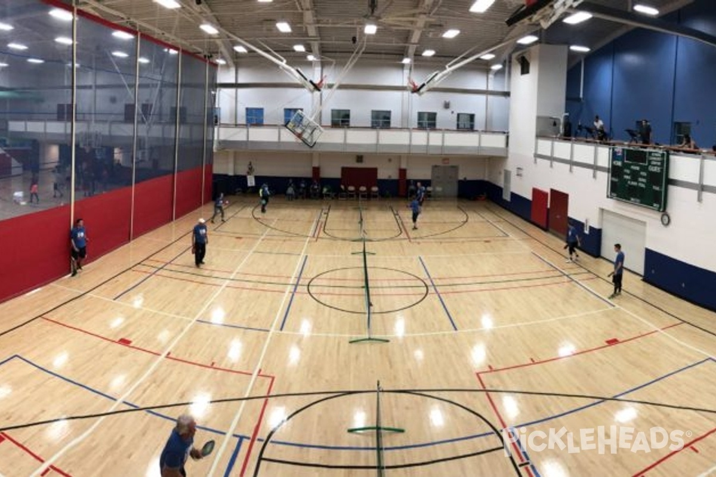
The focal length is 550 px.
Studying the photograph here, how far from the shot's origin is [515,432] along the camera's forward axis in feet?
28.2

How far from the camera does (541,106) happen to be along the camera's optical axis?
2731 cm

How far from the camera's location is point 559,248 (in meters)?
22.9

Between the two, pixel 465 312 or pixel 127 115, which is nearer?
pixel 465 312

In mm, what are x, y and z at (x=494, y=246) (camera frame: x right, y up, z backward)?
(5756, -340, -23109)

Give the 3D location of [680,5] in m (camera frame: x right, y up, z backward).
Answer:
(12.99, 9.38, -22.05)

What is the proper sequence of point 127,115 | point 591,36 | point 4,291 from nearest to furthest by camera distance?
1. point 4,291
2. point 127,115
3. point 591,36

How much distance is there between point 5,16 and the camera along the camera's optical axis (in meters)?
13.7

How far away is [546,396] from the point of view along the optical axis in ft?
32.3

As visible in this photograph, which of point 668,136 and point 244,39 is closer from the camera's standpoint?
point 668,136

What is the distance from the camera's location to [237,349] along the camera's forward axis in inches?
468

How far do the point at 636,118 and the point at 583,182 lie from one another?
22.4ft

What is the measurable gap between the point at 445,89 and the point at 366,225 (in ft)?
49.3

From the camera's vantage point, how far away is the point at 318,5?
27047 mm

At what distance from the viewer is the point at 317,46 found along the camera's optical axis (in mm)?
33969

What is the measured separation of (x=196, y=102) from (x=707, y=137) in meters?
23.9

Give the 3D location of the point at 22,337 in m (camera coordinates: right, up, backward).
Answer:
(-7.44, -2.20, -12.13)

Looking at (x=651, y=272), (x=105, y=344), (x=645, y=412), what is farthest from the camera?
(x=651, y=272)

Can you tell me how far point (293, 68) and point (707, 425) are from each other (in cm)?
2668

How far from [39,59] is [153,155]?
892 cm

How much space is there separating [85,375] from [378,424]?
19.4 ft

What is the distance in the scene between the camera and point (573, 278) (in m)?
18.4

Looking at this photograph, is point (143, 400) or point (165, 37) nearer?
point (143, 400)
